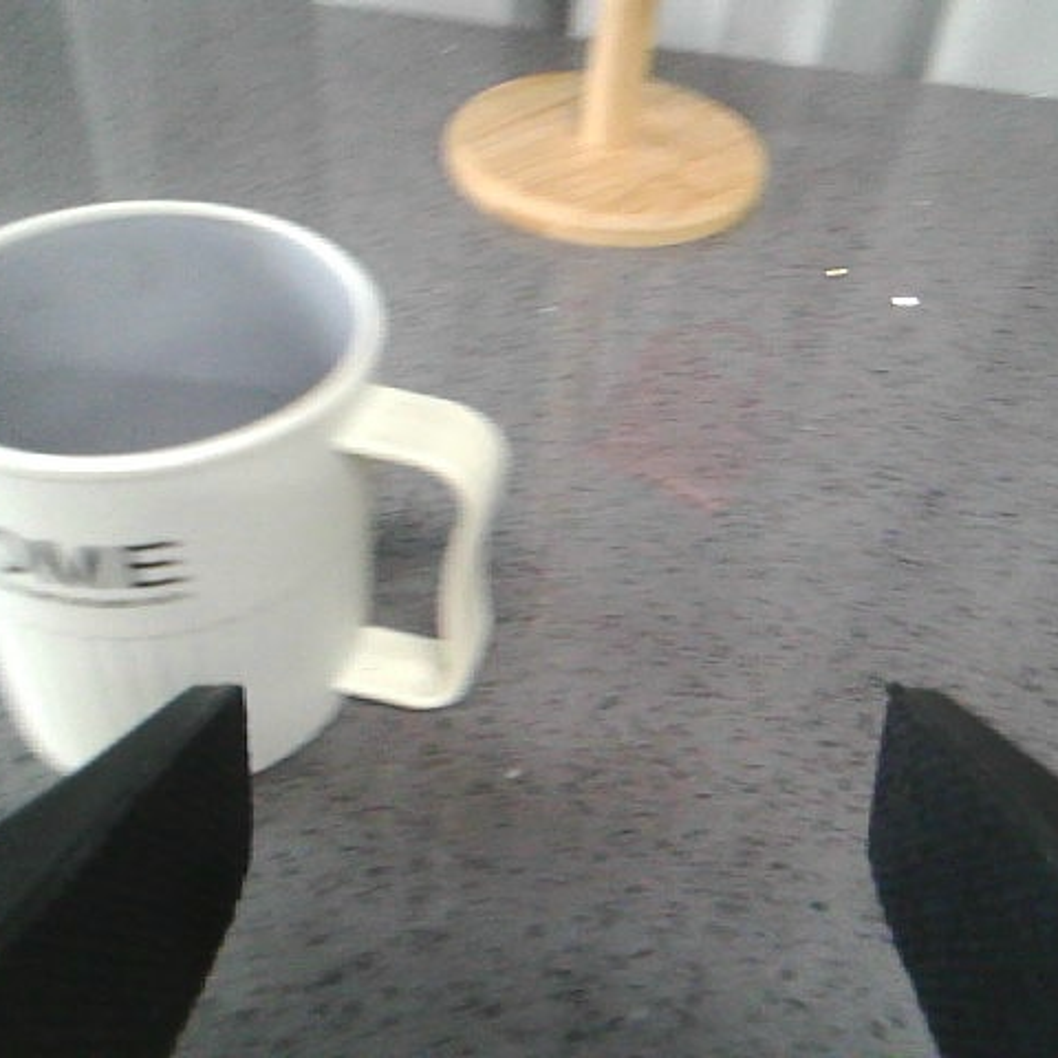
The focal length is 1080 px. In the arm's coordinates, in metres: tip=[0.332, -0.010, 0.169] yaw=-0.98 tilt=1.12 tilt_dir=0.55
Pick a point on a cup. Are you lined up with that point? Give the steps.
Cup: pixel (150, 474)
Going straight down, the gripper lands: below the image
Offset right in the image ≈ -0.065 m
Offset up in the image ≈ 0.061 m
Image right, in the arm's axes = (cos(yaw), sin(yaw)) = (cos(-0.98), sin(-0.98)) = (0.557, -0.830)
Image up, in the arm's axes = (-sin(yaw), cos(yaw)) = (0.830, 0.557)
Move = offset right × image right + offset up × image up = -0.065 × (0.557, -0.830) + 0.061 × (0.830, 0.557) = (0.014, 0.088) m
New position = tip + move = (0.332, -0.010) + (0.014, 0.088) = (0.346, 0.078) m
Distance to move = √(0.014² + 0.088²) = 0.089 m
Lined up (within 0.02 m)? 0.089 ≥ 0.02, so no
